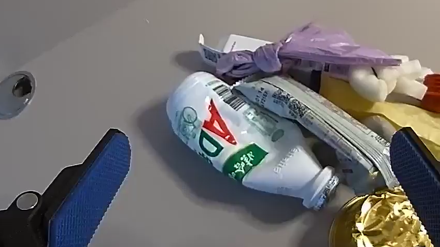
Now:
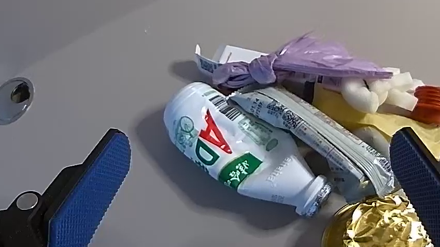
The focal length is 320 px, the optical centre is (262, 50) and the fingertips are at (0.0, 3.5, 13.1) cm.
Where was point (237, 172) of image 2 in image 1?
[242, 163]
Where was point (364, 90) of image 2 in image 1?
[372, 78]
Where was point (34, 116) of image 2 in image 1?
[37, 110]
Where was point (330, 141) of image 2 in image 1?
[338, 131]
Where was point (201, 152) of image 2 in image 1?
[205, 143]
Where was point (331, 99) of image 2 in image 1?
[338, 87]
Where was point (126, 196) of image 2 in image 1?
[129, 192]
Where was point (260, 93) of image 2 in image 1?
[265, 82]
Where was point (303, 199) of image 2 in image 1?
[310, 191]
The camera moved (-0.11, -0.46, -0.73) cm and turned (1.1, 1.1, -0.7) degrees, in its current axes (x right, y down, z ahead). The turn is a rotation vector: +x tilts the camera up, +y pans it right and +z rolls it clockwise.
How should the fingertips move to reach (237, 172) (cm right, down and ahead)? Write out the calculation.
Same point in image 1: (242, 163)
Lens distortion: small
Corrected for the turn = (242, 163) rotated by (-1.1, -1.1, 0.7) degrees = (234, 170)
Shift in x = 234 - 237 = -3 px, too small to triangulate
Depth ~ 21.2 cm
Right of the camera ~ -1.7 cm
Down from the camera ~ 8.5 cm
From the fingertips = (right, down, depth) - fingertips = (-1.7, 8.5, 21.2) - (0.0, 3.5, 13.1) = (-1.7, 5.0, 8.1) cm
If I closed now, would that point be between the fingertips? no
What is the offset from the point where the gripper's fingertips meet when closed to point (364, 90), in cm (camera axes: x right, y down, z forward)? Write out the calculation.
Same point in image 1: (372, 78)
Lens distortion: small
Corrected for the turn = (372, 78) rotated by (-1.1, -1.1, 0.7) degrees = (365, 85)
Shift in y = 85 - 90 = -5 px, too small to triangulate
Depth ~ 23.9 cm
Right of the camera ~ 7.9 cm
Down from the camera ~ 3.1 cm
From the fingertips = (right, down, depth) - fingertips = (7.9, 3.1, 23.9) - (0.0, 3.5, 13.1) = (7.9, -0.4, 10.8) cm
If I closed now, would that point be between the fingertips? no
